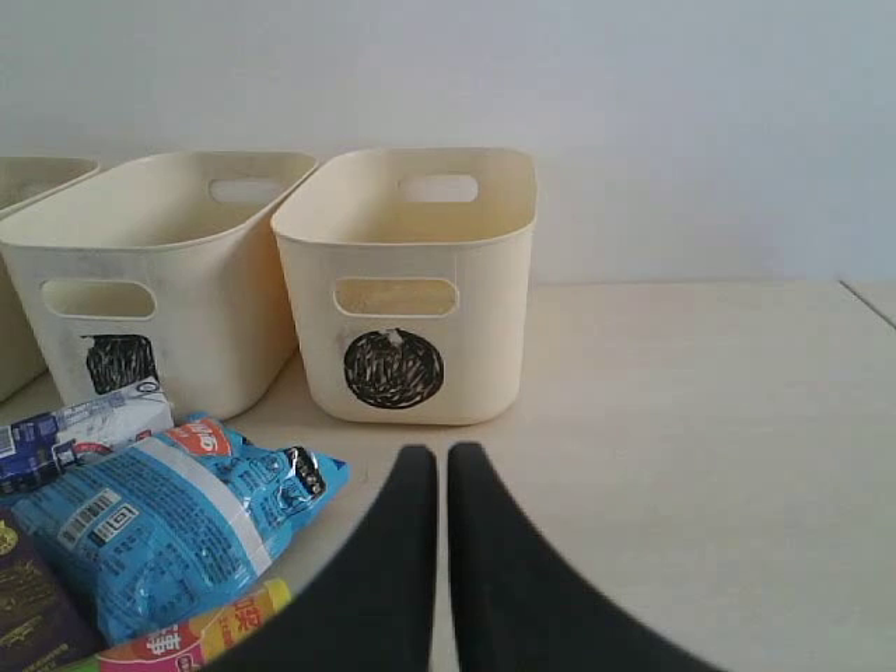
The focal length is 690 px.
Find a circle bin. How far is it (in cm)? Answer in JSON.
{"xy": [356, 252], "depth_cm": 41.7}
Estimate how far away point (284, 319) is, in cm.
54.5
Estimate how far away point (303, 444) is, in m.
0.479
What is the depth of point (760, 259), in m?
0.675
